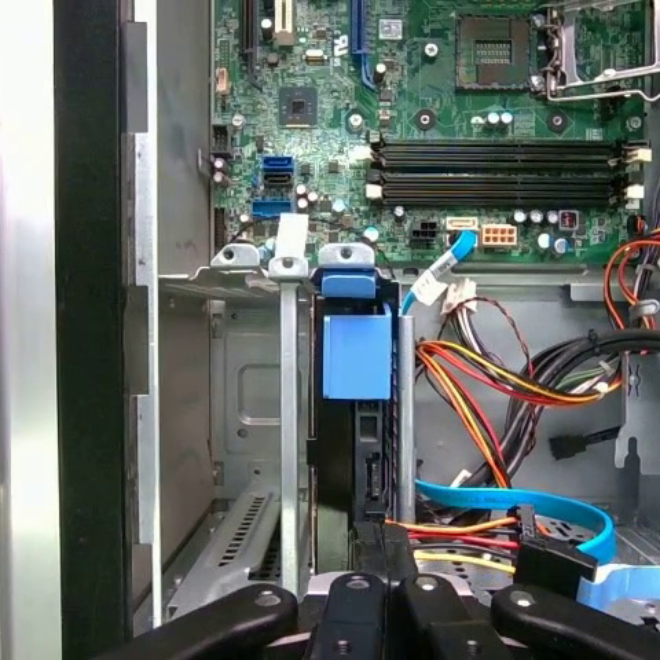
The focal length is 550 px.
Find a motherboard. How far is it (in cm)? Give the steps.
Position in the image: (399, 123)
Edges: (212, 132), (642, 132)
Size in pixels = 642 - 212 = 430 px
Actual size: about 24.2 cm
Depth = focal length * actual size / size in pixels = 550 * 24.2 / 430 = 31.0 cm
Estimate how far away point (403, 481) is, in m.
0.18
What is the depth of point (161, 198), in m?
0.24
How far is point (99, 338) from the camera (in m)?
0.15
